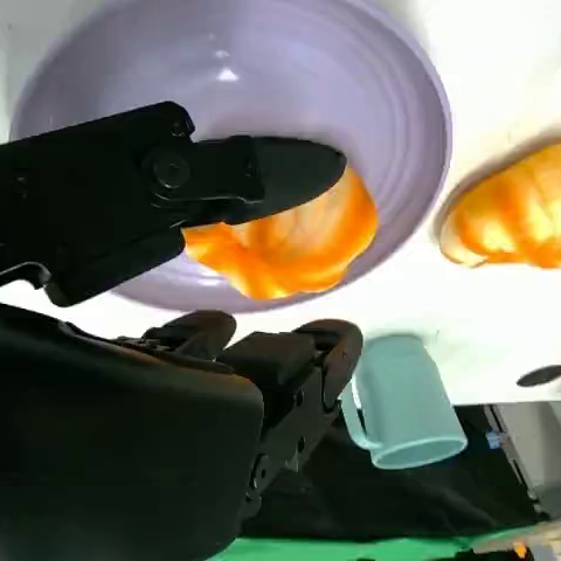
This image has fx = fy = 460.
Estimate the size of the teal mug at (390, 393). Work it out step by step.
Physical span ≈ 11.6 cm
Opposite edges: (368, 341), (420, 465)
Span in pixels = √((420 − 368)² + (465 − 341)²) = 134 px
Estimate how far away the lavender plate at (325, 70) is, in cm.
19.6
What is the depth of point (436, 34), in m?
0.192
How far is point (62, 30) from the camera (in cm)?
16.9
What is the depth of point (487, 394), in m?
0.567
